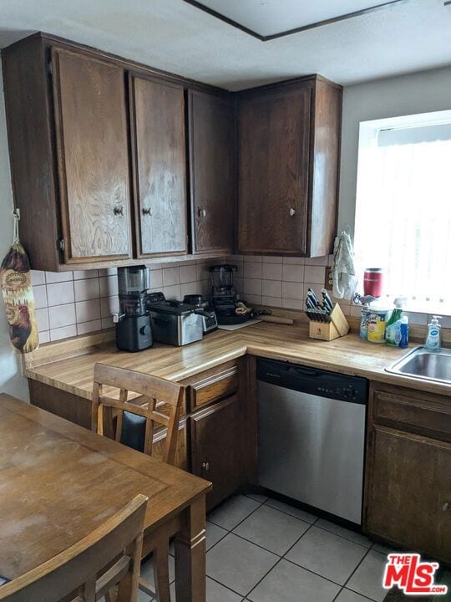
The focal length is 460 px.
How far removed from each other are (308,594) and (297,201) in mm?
1785

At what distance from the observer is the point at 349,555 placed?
6.77 feet

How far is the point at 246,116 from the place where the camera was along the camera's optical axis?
2.52 meters

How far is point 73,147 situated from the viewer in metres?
1.83

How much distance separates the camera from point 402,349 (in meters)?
2.29

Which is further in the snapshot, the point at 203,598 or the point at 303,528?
the point at 303,528

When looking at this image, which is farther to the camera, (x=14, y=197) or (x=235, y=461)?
(x=235, y=461)

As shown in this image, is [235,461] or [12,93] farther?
[235,461]

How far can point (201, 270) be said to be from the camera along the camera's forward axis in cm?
295

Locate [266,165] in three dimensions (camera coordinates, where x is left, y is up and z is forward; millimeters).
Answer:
(-219, 729, 2494)

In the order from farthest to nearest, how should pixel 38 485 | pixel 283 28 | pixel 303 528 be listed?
1. pixel 303 528
2. pixel 283 28
3. pixel 38 485

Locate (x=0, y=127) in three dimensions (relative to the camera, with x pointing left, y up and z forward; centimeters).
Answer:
(93, 71, 190)

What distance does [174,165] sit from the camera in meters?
2.28

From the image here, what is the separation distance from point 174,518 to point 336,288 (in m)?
1.71

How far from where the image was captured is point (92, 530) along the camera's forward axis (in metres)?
1.05

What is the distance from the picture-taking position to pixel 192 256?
2436 millimetres

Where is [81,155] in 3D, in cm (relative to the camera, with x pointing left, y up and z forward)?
(58, 59, 186)

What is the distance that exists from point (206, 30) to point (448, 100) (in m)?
1.22

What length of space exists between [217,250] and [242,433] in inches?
39.5

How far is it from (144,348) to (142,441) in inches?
28.3

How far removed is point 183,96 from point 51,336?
1.33m

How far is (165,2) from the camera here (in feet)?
4.73

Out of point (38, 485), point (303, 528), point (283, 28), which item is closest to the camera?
point (38, 485)
